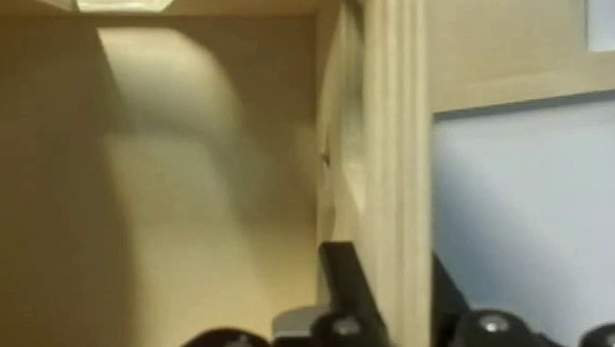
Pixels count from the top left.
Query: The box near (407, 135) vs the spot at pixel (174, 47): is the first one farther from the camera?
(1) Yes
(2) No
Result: (2)
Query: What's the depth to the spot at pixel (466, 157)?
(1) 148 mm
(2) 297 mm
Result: (2)
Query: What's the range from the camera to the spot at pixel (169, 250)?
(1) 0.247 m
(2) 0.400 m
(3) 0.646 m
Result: (1)
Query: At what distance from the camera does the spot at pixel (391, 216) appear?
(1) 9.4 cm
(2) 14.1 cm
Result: (2)
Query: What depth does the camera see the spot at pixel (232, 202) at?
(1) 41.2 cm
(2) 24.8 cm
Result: (2)
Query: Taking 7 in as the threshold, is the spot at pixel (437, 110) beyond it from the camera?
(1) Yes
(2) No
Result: (1)
